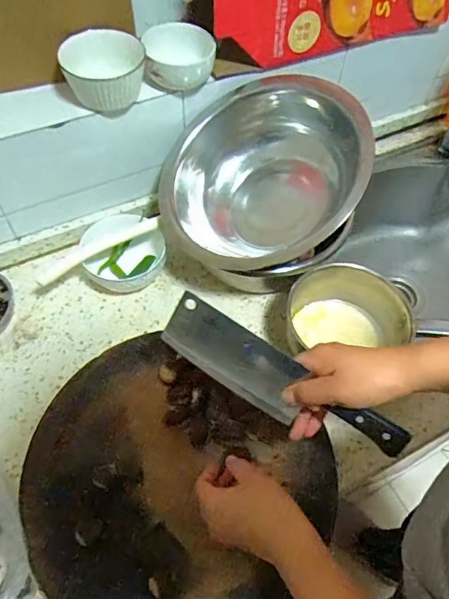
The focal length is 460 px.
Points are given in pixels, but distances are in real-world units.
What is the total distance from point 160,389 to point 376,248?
0.680m

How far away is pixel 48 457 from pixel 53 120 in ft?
1.468

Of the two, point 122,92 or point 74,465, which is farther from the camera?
point 122,92

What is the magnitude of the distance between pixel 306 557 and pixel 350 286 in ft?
1.310

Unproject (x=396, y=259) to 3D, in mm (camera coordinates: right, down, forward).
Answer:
(393, -92, 1052)

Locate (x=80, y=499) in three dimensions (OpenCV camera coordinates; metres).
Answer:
(-0.161, 0.224, 0.514)

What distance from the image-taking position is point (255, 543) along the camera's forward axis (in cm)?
42.3

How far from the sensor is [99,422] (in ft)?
1.843

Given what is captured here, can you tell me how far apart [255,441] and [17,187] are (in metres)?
0.494

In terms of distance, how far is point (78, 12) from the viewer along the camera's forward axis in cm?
66.8

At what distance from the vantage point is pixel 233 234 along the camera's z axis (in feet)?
2.401

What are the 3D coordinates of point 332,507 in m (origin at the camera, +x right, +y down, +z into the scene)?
(0.123, 0.238, 0.525)

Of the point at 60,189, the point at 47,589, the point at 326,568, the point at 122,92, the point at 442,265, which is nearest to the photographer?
the point at 326,568

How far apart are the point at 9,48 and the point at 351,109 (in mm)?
535

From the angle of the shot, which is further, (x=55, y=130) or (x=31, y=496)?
(x=55, y=130)

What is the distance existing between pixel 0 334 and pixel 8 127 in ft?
0.961

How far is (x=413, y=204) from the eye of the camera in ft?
3.422

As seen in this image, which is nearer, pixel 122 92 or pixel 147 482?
pixel 147 482

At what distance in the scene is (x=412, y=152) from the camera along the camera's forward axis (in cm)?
97.3

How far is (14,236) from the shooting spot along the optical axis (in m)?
0.722

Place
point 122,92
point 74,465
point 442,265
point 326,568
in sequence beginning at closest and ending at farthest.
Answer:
point 326,568 → point 74,465 → point 122,92 → point 442,265

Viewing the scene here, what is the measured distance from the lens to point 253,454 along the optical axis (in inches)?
22.01

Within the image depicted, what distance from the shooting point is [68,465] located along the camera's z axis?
1.745ft
